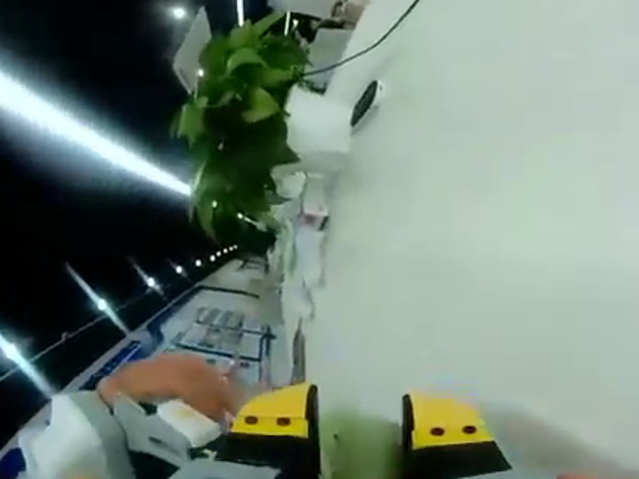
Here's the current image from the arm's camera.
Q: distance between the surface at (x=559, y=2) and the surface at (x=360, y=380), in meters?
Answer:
Somewhere around 0.351 m.
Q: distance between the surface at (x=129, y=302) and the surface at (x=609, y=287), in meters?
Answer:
Somewhere around 4.413 m.
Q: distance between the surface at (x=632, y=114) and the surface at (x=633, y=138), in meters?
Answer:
Somewhere around 0.010 m.
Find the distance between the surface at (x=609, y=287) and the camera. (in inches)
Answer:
It's about 2.8 in away.
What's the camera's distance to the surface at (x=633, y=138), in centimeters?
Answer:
Somewhere near 6.5 cm.
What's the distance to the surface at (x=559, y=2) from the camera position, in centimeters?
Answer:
The camera is 9.6 cm from the surface at (x=559, y=2).
